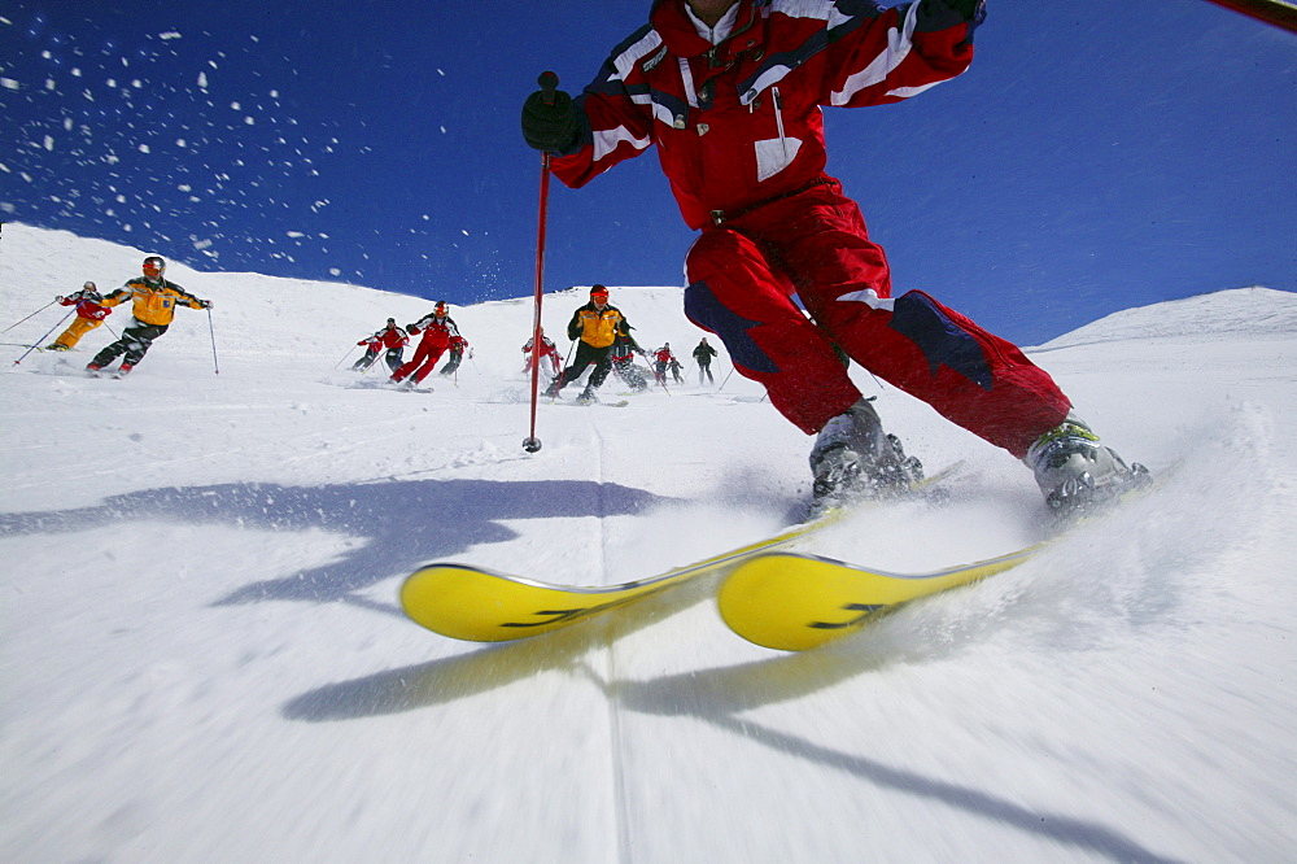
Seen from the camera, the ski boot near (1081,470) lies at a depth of 1.398 m.
